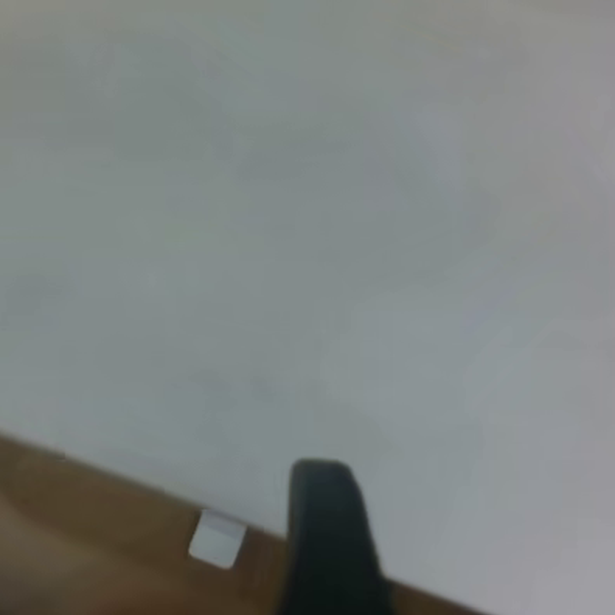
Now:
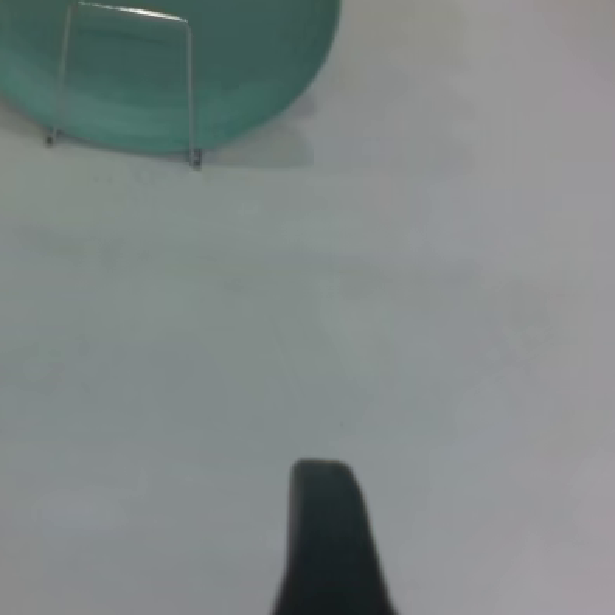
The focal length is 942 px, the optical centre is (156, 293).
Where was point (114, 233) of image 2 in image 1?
[236, 12]
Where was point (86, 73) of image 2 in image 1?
out of view
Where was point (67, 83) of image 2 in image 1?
out of view
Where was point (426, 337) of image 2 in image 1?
[527, 201]
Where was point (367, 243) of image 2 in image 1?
[498, 85]
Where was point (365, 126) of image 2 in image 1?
out of view
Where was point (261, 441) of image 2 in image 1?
[330, 267]
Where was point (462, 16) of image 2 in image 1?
out of view
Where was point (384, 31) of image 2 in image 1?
out of view
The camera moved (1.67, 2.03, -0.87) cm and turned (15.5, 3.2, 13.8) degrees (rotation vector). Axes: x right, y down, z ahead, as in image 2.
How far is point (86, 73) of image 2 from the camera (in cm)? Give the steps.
Match in image 1: out of view, so can't triangulate
Estimated depth ~ 53.8 cm
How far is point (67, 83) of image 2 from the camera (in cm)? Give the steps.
Match in image 1: out of view, so can't triangulate
Estimated depth ~ 53.9 cm
